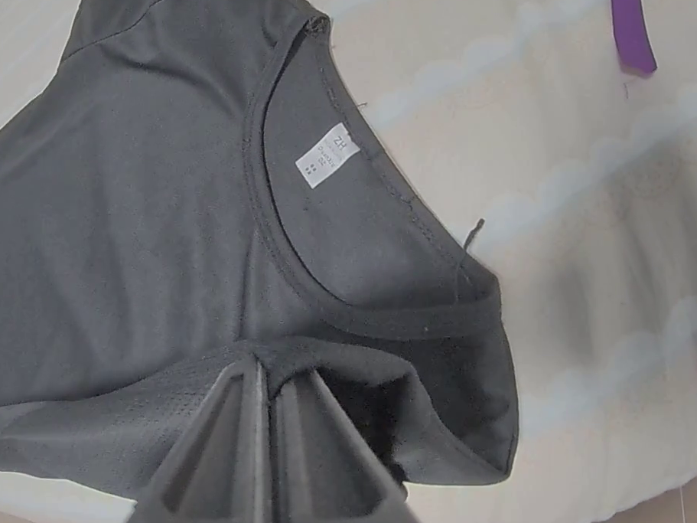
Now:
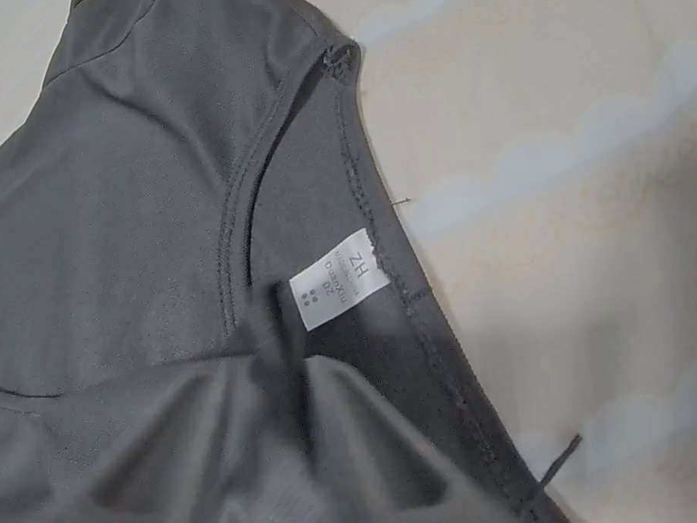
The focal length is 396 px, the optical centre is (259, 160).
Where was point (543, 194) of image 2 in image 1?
[445, 93]
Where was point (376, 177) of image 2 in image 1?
[345, 93]
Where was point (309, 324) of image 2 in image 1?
[313, 186]
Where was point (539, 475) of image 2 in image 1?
[465, 249]
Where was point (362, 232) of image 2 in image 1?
[339, 124]
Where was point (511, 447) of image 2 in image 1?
[444, 231]
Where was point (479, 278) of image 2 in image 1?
[411, 142]
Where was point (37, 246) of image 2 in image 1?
[71, 189]
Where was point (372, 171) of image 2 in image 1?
[342, 90]
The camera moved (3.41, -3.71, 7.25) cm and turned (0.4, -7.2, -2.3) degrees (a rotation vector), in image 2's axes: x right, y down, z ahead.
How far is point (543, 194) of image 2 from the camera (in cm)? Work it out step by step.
Same point in image 1: (445, 93)
Lens distortion: too large to triangulate
Depth ≈ 9.8 cm
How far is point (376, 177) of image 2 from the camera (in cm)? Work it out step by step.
Same point in image 1: (345, 93)
Lens distortion: small
Without the rotation = (345, 93) rotated by (-0.4, 7.2, 2.3) degrees = (401, 98)
Disparity in y = 98 − 177 = -79 px
Pixels from centre = 98 − 160 = -62 px
Depth = (focal length × move down − pixels from centre × move ahead) / disparity = (396 × (-3.71) − (-62) × 7.25) / (-79) = (-1469.16 − (-449.5)) / (-79) = -1019.66 / (-79) = 12.9 cm
